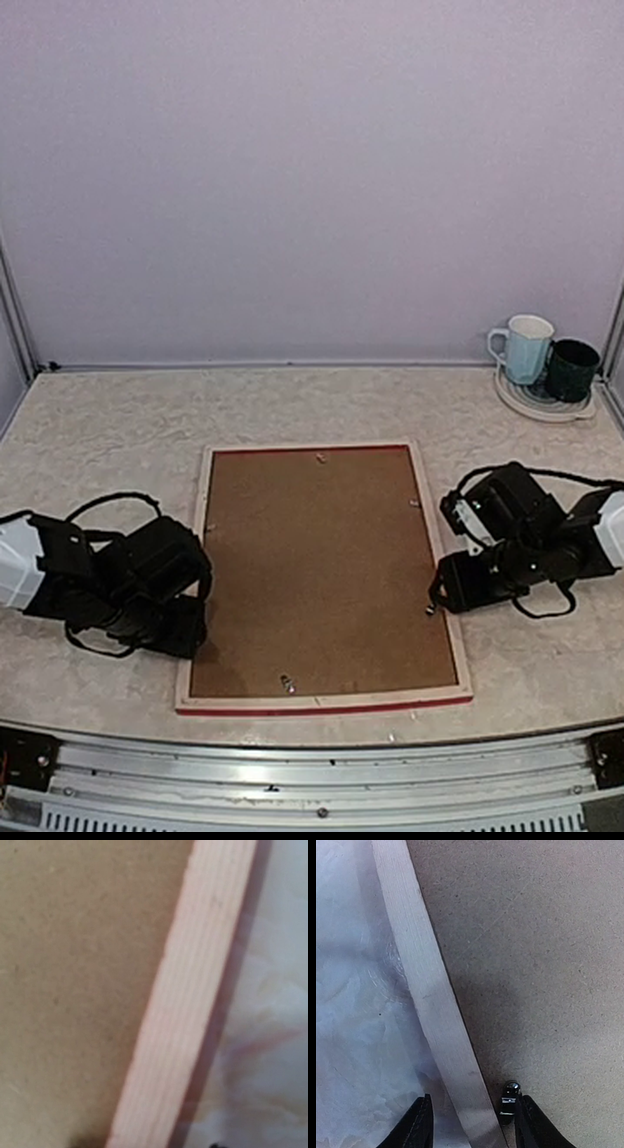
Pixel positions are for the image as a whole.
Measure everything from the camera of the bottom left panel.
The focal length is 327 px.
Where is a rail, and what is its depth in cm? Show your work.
Position in the image: (191, 1006)
Endpoints: (153, 985), (213, 1003)
Apparent size = sqrt((213 - 153)^2 + (1003 - 985)^2) = 63 px
Physical size ≈ 1.9 cm
Distance = focal length * physical size / apparent size = 327 * 1.9 / 63 = 9.9 cm
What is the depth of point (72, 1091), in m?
0.105
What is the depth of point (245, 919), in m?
0.093
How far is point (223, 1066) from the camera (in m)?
0.094
